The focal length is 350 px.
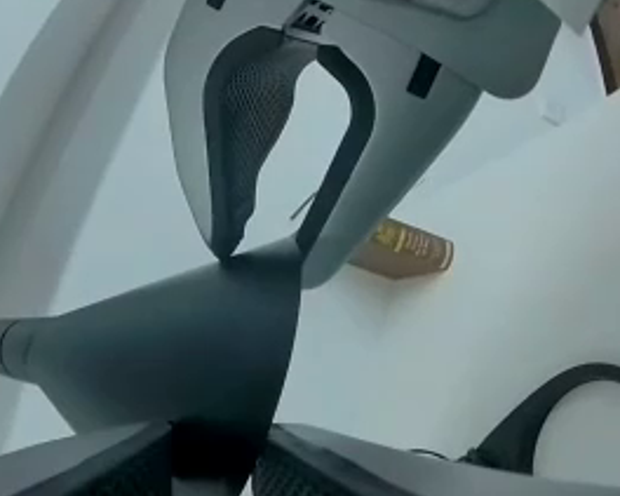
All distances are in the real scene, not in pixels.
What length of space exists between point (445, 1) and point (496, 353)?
41.2 centimetres

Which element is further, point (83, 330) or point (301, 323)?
point (301, 323)

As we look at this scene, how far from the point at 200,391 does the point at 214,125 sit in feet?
0.314

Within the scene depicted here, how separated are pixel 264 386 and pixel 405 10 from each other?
11.7cm

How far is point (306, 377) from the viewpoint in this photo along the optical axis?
22.72 inches

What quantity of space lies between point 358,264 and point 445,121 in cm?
52.6

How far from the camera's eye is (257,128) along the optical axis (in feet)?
0.469

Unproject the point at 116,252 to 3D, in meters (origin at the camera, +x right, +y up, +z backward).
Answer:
(-0.317, -0.008, -0.526)

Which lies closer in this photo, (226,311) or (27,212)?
(226,311)

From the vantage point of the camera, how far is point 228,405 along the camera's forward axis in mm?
107

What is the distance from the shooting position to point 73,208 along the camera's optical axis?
51.6 centimetres

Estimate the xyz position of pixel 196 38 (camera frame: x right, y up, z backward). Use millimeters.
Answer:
(-36, 74, -109)

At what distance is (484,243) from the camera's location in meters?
0.483

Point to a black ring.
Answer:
[602,372]

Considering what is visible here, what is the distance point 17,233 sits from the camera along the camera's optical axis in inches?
18.86

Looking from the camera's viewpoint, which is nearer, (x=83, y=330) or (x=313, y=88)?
(x=83, y=330)

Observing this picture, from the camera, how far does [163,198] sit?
22.19 inches

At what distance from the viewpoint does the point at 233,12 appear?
10.2 centimetres
